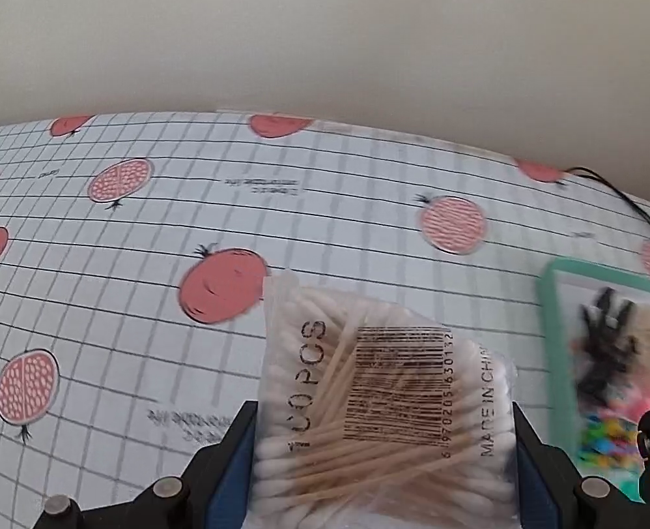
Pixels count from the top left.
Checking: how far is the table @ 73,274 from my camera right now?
11.6 in
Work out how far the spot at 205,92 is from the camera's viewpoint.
19.0 in
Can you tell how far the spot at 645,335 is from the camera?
9.7 in
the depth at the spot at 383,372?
3.8 in
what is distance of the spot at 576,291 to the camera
11.5 in
